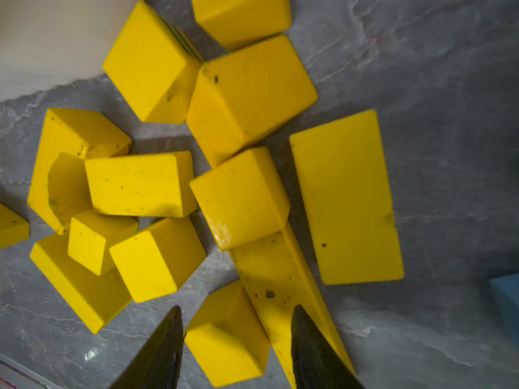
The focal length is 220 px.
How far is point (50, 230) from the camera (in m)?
0.172
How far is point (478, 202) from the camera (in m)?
0.084
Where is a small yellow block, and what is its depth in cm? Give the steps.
Location: (227, 342)
Opposite edges: (193, 355), (260, 323)
Span in pixels = sqrt((260 - 193)^2 + (355 - 323)^2) = 74 px
Real span ≈ 3.6 cm
Distance from the camera = focal length * real span / span in pixels = 220 * 3.6 / 74 = 10.7 cm
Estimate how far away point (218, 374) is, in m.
0.109
